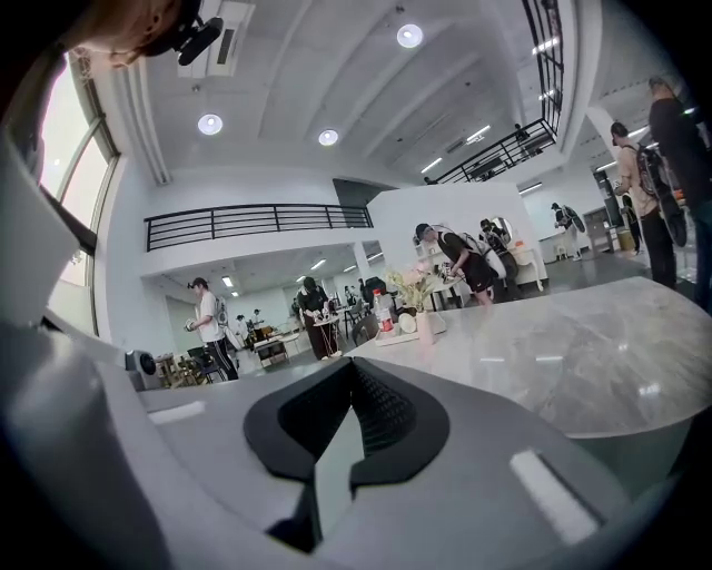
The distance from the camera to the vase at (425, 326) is 0.5 m.
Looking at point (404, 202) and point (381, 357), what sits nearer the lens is point (381, 357).
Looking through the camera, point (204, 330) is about 1.8 m away.
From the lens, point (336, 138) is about 3.7 m away.
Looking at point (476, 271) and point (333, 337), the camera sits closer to point (476, 271).
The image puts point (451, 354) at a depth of 0.4 m.
